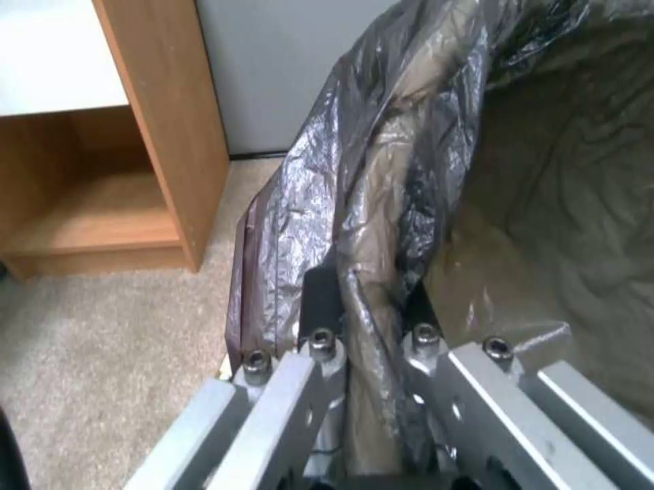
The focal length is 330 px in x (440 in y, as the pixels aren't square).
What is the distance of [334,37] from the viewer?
30.17 inches

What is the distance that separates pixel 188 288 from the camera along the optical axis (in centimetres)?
69.1

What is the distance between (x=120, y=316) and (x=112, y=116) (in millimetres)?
431

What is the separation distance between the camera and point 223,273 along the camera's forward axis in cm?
70.8

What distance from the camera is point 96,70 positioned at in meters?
0.46

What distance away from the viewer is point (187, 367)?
1.937 feet

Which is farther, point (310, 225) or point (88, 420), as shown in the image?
point (88, 420)

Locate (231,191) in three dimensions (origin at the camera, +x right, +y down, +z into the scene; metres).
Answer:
(-0.238, -0.112, 0.859)

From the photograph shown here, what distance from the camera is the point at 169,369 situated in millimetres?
591

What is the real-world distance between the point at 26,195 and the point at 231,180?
0.43 meters

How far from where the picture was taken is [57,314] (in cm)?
65.2

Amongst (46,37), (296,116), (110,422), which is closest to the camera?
(46,37)

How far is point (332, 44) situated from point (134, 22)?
421mm

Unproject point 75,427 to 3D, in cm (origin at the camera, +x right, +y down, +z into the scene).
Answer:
(-39.3, 21.0, 52.4)

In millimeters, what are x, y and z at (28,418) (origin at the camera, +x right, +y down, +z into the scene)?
(-474, 203, 534)

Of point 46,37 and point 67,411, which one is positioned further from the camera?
point 67,411

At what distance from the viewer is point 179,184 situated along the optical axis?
2.109 ft

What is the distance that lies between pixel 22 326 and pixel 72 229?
6.51 inches

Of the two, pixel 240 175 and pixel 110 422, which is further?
pixel 240 175

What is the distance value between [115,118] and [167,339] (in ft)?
1.67

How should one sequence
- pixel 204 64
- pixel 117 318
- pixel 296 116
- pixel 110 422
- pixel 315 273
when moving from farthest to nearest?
pixel 296 116, pixel 204 64, pixel 117 318, pixel 110 422, pixel 315 273

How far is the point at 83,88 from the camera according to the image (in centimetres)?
47.9

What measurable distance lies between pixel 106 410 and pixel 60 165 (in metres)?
0.52
